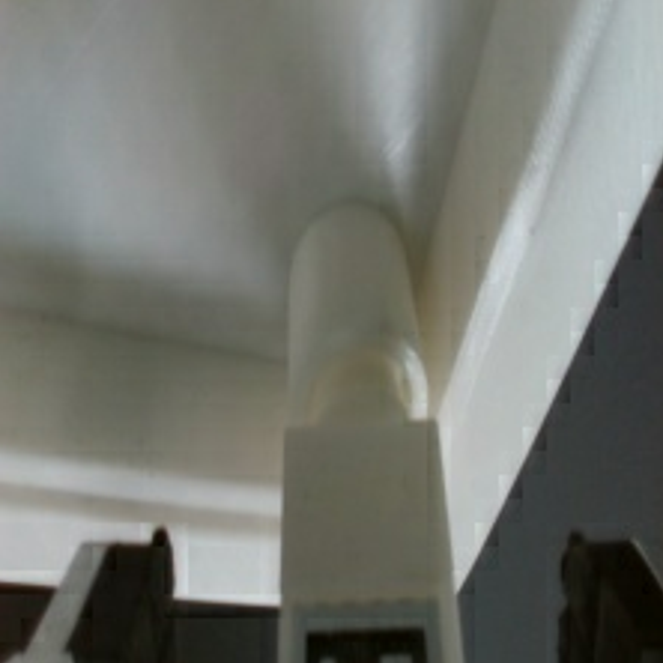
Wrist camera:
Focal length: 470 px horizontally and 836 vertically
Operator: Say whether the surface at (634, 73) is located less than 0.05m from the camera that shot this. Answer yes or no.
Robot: no
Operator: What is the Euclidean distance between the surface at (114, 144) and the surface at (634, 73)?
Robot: 0.103m
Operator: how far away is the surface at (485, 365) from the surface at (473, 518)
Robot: 0.035m
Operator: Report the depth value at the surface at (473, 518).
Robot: 0.131m
